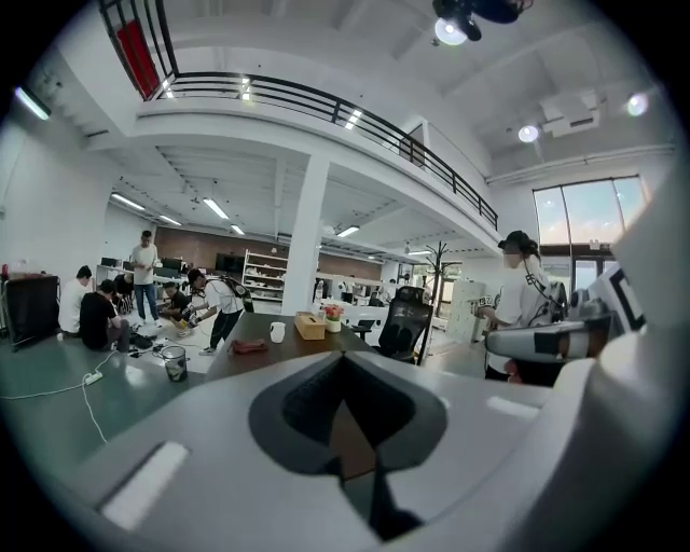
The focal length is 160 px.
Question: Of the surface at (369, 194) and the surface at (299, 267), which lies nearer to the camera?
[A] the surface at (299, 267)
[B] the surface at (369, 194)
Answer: A

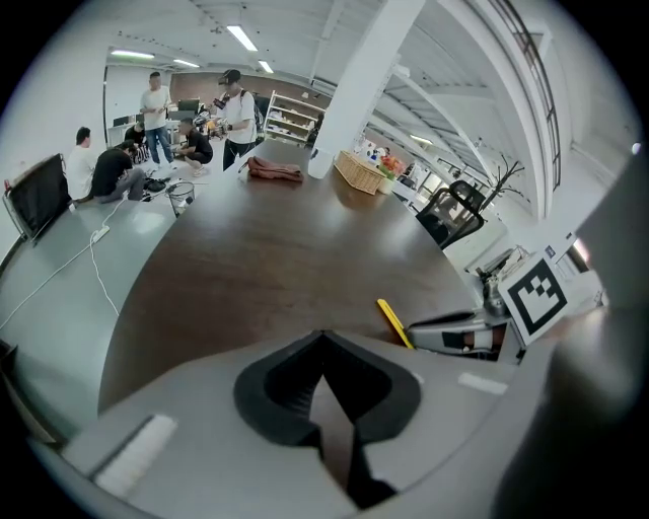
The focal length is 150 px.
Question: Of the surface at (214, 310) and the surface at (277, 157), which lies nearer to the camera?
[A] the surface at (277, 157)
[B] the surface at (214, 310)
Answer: B

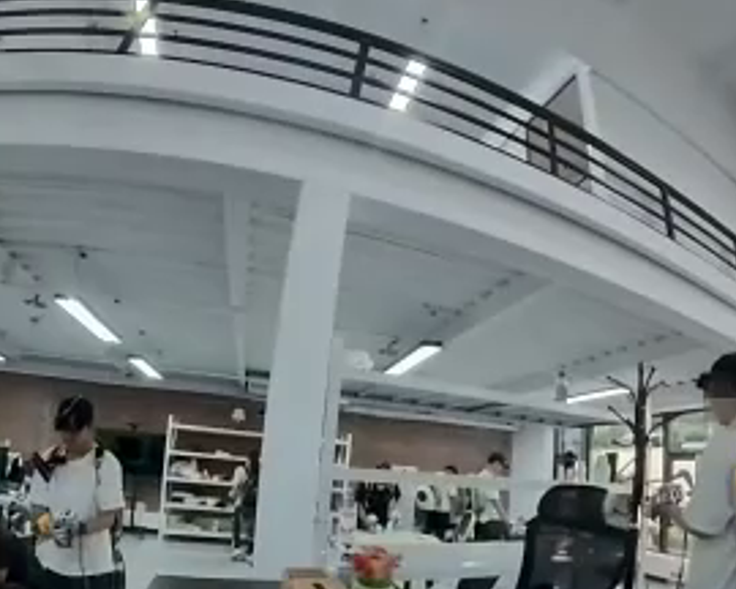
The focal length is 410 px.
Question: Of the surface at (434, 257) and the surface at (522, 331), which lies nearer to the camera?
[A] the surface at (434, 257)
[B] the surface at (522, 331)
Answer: A

